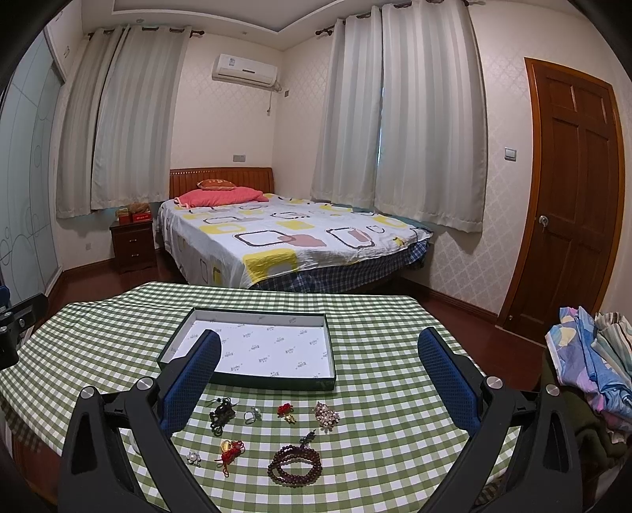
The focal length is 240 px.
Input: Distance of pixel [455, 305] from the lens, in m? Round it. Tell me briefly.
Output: Maybe 1.6 metres.
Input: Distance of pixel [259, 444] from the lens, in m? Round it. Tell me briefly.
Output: Maybe 0.3 metres.
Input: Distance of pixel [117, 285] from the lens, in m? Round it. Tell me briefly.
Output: Maybe 1.6 metres.
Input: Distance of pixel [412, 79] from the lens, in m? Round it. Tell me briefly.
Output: Maybe 1.4 metres.
